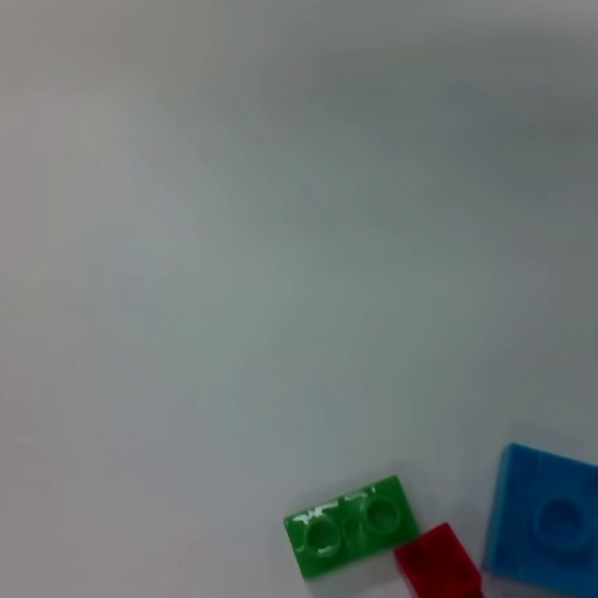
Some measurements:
Please estimate the real-world length of the green block, taking its longest visible dimension. In centimetres, please. Digits only.
=> 3.1
How wide is the green block where the fingers would close on it (centimetres)? Digits only.
=> 1.5
How far does the camera sit from the green block (centimetres)? Digits only.
=> 18.8
